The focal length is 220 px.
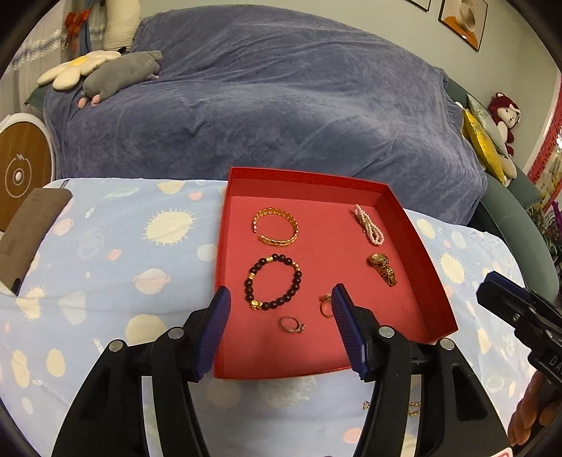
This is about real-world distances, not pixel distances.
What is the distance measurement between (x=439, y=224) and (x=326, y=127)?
472 mm

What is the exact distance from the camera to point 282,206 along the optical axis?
30.3cm

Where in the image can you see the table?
(105, 267)

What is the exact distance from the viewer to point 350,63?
80.3cm

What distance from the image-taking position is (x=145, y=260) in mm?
209

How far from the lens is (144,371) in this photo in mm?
59

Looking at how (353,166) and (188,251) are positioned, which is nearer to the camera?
(188,251)

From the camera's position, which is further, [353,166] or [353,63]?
[353,63]

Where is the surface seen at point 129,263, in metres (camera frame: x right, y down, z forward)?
(-0.173, 0.030, 0.201)

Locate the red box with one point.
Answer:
(415, 252)

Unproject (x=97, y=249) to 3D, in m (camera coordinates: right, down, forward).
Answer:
(-0.231, 0.016, 0.199)

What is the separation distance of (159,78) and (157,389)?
4.139ft

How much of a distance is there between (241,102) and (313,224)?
56.3cm

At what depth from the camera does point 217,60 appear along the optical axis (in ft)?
2.509

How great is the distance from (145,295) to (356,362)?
202 millimetres

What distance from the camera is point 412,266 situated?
25.0 centimetres

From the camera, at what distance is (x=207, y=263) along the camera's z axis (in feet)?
0.739

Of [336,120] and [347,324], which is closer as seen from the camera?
[347,324]

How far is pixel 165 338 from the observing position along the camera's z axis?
68 millimetres
